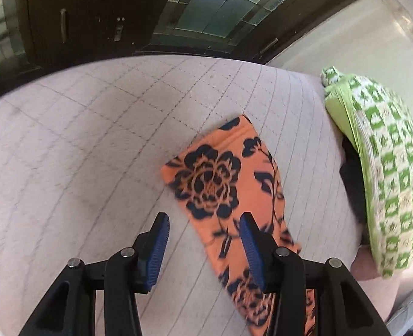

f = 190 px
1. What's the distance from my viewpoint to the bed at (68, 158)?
11.9 centimeters
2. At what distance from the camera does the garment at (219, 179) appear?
17.0 centimeters
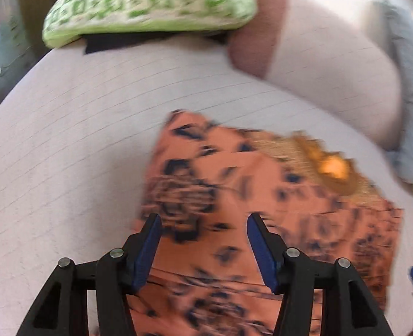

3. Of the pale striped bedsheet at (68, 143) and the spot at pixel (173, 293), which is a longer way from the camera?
the pale striped bedsheet at (68, 143)
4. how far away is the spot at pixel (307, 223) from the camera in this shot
17.1 centimeters
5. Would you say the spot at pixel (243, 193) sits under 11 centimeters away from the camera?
no
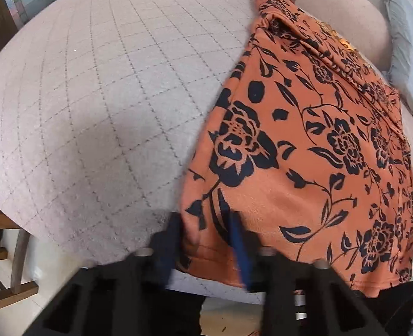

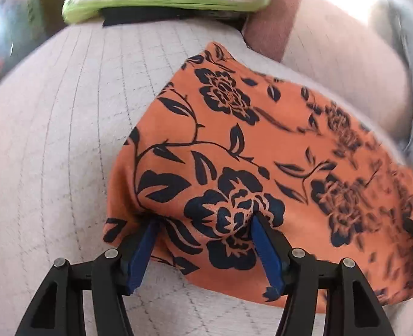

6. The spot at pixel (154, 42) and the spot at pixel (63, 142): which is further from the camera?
the spot at pixel (154, 42)
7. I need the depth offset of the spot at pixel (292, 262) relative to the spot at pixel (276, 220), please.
-5.2 centimeters
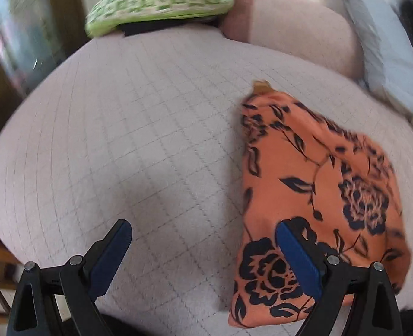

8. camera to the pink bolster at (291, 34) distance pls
42.4 centimeters
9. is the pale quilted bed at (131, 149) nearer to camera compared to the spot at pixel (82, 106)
yes
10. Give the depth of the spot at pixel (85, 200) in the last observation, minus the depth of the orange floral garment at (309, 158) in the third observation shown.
3.8 centimeters
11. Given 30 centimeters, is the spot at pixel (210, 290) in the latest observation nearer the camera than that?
yes
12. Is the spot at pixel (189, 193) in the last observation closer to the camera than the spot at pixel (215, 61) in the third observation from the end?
no
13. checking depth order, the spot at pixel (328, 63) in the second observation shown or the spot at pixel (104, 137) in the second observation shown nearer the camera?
the spot at pixel (104, 137) in the second observation shown
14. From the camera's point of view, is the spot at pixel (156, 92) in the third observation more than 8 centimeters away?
yes
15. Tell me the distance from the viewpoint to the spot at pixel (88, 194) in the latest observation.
19.5 centimeters
